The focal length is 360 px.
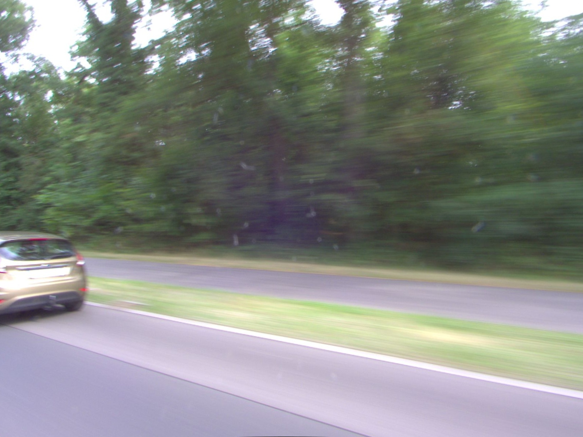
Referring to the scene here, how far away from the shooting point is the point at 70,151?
71.2ft

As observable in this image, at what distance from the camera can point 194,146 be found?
1573 centimetres

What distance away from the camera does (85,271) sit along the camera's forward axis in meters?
5.66

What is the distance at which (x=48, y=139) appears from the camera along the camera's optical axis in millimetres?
28409

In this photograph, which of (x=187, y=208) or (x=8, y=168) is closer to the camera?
(x=187, y=208)

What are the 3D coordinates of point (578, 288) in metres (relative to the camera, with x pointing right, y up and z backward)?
(6.14, -1.44, -7.80)

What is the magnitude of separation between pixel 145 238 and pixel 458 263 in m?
13.8

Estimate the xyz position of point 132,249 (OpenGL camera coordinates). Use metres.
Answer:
(-7.99, -1.49, -17.74)

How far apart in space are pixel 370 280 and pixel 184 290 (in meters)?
4.53

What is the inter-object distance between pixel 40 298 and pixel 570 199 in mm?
10794

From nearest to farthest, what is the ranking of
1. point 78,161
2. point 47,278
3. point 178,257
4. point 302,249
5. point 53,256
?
point 47,278 → point 53,256 → point 302,249 → point 178,257 → point 78,161

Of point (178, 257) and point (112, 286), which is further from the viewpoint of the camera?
point (178, 257)

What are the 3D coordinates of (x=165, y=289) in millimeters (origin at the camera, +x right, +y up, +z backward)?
(-2964, -1604, -8311)

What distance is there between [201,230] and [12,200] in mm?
19590

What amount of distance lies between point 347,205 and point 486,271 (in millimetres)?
5335

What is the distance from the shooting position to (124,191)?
18.5 metres

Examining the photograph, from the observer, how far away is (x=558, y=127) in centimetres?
1016

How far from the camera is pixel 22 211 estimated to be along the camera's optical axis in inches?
959

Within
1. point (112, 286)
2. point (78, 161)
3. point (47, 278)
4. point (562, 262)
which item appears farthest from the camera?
point (78, 161)

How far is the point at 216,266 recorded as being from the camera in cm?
1221

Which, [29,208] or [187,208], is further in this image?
[29,208]

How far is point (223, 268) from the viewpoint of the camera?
38.4 feet

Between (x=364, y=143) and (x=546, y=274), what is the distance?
5.93m
